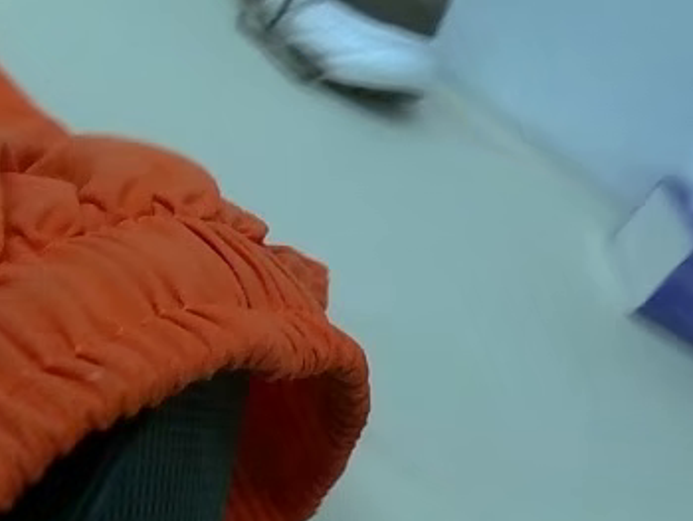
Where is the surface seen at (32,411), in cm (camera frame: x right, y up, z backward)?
(-2.5, -1.2, -6.5)

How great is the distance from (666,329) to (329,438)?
0.41 meters

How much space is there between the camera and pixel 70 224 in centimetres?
9.3

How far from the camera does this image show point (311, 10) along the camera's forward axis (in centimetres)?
43.7

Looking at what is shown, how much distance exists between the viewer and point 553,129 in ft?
1.92

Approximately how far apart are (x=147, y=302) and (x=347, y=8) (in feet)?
1.26

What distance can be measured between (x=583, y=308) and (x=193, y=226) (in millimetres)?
377

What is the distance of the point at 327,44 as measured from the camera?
1.412 feet

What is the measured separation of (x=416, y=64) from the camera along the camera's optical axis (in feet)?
1.45

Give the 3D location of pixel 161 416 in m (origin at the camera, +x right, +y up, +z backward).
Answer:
(-0.015, -0.013, -0.069)

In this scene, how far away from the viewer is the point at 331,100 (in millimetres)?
447

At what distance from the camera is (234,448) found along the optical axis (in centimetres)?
8.4

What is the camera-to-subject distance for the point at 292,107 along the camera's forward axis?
0.41 meters

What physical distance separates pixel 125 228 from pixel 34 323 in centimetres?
1.9

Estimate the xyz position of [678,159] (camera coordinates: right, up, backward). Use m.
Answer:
(0.255, 0.077, -0.568)

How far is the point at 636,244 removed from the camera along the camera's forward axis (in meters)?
0.50

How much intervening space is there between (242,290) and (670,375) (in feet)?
1.32
